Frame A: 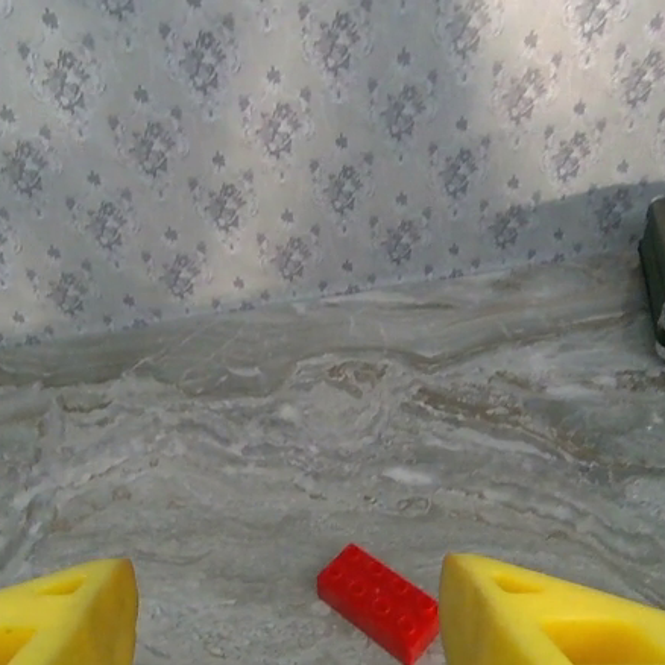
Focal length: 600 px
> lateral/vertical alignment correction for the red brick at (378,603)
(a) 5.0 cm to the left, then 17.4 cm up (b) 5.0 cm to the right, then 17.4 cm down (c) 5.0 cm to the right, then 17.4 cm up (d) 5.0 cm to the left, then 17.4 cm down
b
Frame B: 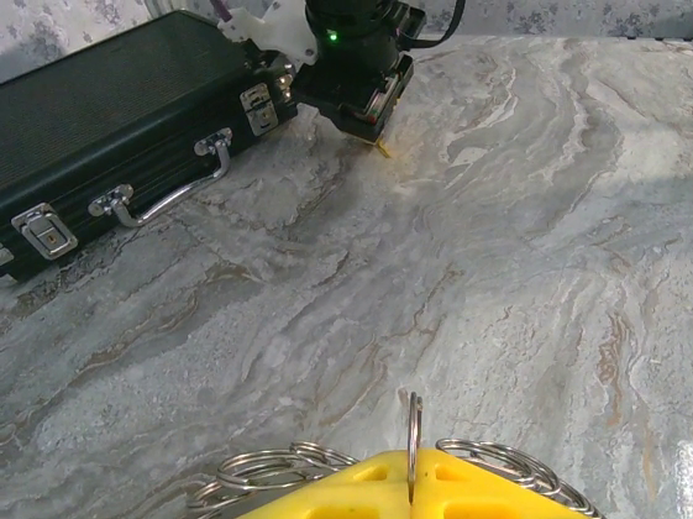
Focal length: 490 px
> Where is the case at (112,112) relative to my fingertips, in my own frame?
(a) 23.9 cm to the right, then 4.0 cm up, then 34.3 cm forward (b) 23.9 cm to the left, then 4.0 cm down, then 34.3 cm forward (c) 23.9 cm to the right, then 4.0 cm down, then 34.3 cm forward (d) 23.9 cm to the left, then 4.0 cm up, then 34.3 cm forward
d
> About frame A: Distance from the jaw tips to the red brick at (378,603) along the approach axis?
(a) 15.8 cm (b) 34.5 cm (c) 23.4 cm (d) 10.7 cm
a
